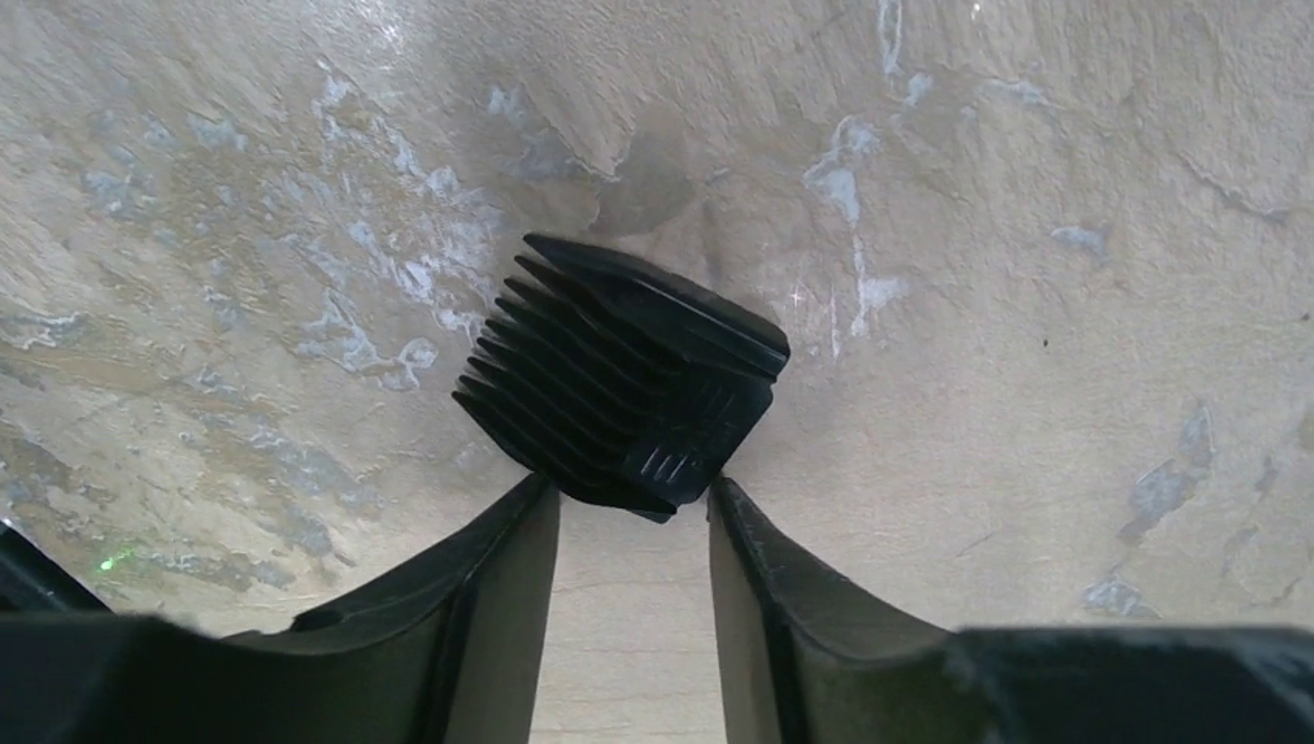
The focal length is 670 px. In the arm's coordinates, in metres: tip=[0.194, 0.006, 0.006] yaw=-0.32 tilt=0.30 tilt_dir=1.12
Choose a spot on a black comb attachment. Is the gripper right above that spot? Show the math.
Black comb attachment: pixel (614, 388)
Where the gripper would land: (631, 487)
Gap right in the picture ≈ -0.003 m
Gap up in the picture ≈ 0.031 m
Picture right, in the arm's axes = (cos(yaw), sin(yaw)) = (cos(-0.32), sin(-0.32)) = (0.949, -0.315)
Picture up, in the arm's axes = (-sin(yaw), cos(yaw)) = (0.315, 0.949)
Move = gap right · picture right + gap up · picture up = -0.003 · (0.949, -0.315) + 0.031 · (0.315, 0.949) = (0.007, 0.030) m
Target = tip + move = (0.194, 0.006) + (0.007, 0.030) = (0.201, 0.036) m
Length of the move = √(0.007² + 0.030²) = 0.031 m
Lined up (within 0.02 m)? 0.031 ≥ 0.02, so no
